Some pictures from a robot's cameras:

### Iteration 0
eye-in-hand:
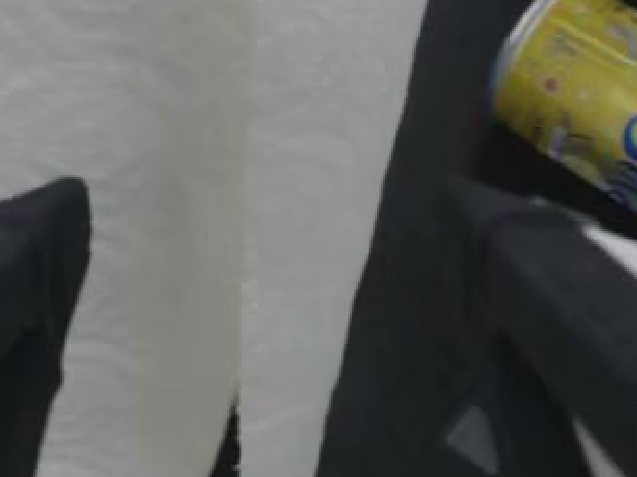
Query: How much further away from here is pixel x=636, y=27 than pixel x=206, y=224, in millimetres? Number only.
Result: 251
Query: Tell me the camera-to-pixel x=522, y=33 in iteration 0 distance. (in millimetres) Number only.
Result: 478

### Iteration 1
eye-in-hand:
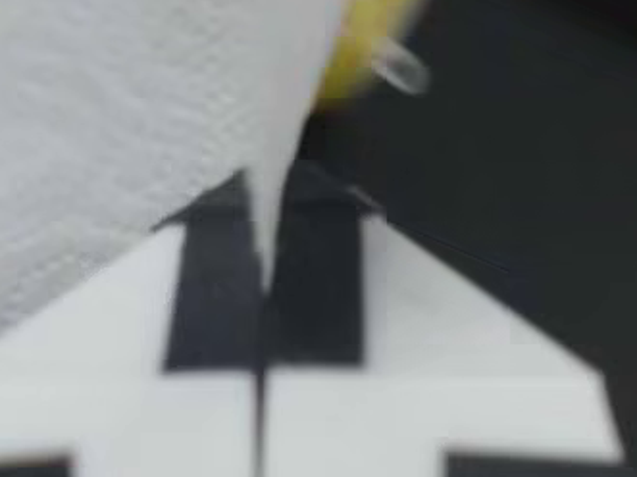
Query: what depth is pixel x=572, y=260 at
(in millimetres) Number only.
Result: 403
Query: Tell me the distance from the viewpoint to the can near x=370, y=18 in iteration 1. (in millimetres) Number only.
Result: 377

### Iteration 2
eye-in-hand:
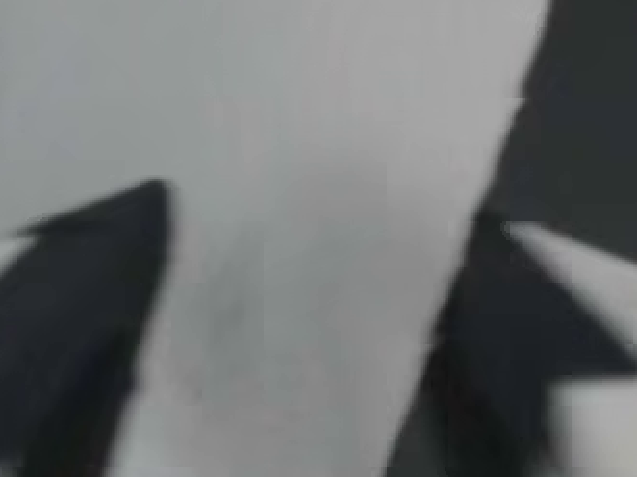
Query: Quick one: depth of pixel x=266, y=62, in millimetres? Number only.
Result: 196
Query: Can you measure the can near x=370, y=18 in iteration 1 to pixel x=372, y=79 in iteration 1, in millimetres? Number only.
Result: 57

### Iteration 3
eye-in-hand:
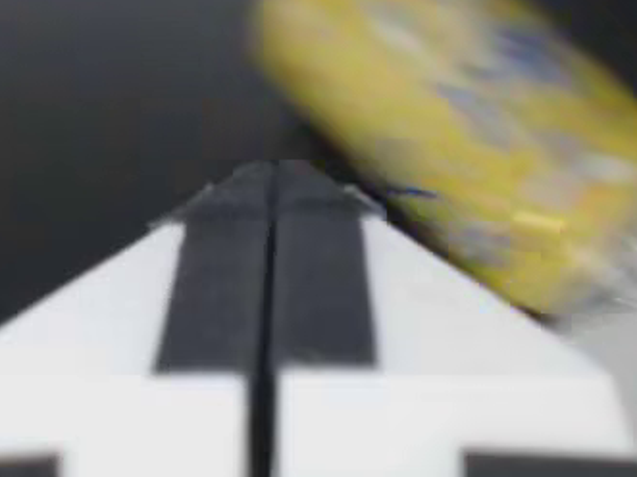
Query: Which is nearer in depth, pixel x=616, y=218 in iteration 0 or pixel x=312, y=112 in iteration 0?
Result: pixel x=312, y=112 in iteration 0
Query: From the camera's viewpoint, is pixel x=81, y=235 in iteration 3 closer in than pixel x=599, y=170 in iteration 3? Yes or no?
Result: no
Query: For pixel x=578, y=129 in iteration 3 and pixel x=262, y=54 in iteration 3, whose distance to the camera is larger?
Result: pixel x=262, y=54 in iteration 3
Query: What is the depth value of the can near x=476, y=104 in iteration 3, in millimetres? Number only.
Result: 315
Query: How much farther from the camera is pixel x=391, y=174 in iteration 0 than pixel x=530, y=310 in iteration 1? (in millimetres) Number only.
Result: 89
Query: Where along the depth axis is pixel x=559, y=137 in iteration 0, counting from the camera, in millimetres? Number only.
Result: 480
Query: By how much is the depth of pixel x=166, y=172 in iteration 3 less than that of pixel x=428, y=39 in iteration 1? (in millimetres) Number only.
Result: 84
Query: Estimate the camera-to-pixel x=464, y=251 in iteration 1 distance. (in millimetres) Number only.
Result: 390
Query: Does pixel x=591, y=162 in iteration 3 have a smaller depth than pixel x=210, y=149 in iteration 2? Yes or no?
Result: no
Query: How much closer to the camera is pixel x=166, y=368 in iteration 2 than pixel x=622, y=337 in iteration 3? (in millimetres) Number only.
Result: 160
